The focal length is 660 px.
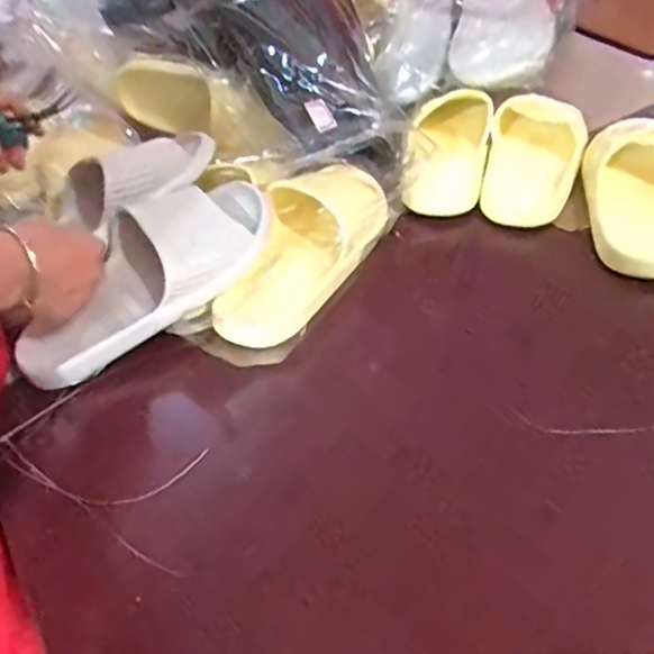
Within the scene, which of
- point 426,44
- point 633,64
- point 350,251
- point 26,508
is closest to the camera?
point 26,508

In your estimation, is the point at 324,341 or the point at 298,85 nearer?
the point at 324,341

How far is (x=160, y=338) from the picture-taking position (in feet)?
1.87

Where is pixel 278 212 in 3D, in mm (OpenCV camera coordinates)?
(-48, -112, 650)

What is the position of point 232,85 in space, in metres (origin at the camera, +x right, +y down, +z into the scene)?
(-0.102, -0.260, 0.713)

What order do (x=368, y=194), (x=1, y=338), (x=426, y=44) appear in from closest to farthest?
(x=1, y=338), (x=368, y=194), (x=426, y=44)

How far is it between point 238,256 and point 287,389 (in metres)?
0.13

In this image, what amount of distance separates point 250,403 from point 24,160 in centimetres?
36.8

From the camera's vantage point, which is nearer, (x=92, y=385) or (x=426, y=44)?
(x=92, y=385)

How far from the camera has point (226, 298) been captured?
0.58 m

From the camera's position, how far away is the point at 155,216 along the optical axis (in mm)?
589

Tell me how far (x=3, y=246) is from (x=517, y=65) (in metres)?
0.58

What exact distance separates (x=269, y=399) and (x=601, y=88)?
1.27 meters

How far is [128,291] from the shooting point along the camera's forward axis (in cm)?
60.2

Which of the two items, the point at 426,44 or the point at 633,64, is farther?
the point at 633,64

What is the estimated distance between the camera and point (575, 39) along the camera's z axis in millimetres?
1383

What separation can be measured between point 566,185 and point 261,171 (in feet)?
1.08

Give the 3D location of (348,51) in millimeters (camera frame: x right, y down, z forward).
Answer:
(27, -334, 801)

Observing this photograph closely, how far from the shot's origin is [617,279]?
640mm

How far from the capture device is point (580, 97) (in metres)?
1.47

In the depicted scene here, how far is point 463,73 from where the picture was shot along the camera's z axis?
753 millimetres

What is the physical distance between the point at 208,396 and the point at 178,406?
25 millimetres

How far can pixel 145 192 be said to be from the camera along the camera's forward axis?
60.0cm
